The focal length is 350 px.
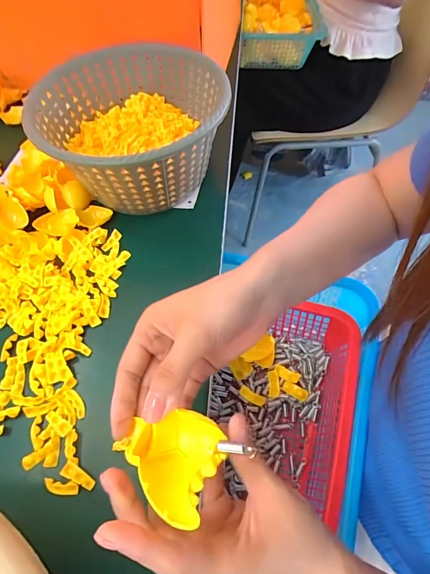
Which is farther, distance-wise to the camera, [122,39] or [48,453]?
[122,39]

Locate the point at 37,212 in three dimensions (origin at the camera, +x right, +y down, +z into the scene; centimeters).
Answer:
(-22.3, -9.3, 43.8)

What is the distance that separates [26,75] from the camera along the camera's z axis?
1.782ft

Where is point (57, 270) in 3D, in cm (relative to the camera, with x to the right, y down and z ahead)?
(-17.8, -1.9, 39.4)

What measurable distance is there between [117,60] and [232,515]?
51.5 cm

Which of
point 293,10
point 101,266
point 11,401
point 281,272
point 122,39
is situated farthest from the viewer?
point 293,10

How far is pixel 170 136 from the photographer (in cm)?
45.1

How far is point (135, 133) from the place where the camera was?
44.4cm

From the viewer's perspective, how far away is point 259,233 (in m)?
1.341

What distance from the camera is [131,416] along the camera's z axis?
225 mm

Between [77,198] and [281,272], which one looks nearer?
[281,272]

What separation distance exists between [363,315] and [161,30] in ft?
1.533

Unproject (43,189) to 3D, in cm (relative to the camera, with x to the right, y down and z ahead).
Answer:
(-21.5, -12.2, 43.7)

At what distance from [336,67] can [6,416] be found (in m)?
0.996

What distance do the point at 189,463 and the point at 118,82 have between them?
0.480 metres

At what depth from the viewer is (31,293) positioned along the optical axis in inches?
14.93

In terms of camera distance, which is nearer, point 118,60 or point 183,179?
point 183,179

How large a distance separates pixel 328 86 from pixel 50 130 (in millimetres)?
748

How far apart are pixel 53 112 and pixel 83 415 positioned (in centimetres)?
35.7

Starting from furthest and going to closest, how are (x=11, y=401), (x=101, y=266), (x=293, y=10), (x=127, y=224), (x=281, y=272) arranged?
(x=293, y=10) > (x=127, y=224) > (x=101, y=266) > (x=11, y=401) > (x=281, y=272)

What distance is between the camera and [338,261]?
12.16 inches

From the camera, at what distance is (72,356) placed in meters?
0.344

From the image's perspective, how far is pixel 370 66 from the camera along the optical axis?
34.58 inches
